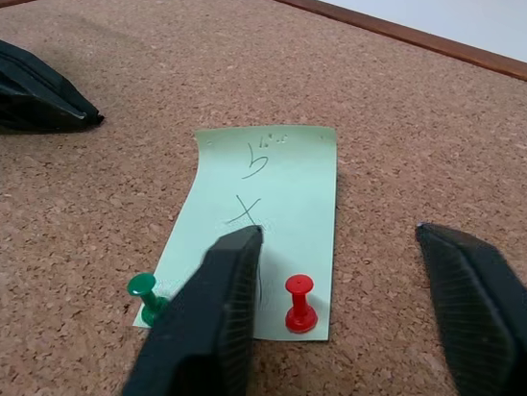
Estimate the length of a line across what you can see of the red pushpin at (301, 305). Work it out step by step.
Physical size ≈ 1.4 cm
Edges: (301, 274), (301, 333)
Apparent size = 333 − 274 = 59 px
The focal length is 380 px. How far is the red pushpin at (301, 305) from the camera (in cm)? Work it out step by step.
Distance from the camera = focal length × physical size ÷ apparent size = 380 × 1.4 ÷ 59 = 9.0 cm
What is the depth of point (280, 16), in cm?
25.2
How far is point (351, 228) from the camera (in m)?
0.12
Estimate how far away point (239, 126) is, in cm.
15.9
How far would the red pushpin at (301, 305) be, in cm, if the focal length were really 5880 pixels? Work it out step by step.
Distance from the camera = focal length × physical size ÷ apparent size = 5880 × 1.4 ÷ 59 = 139.5 cm
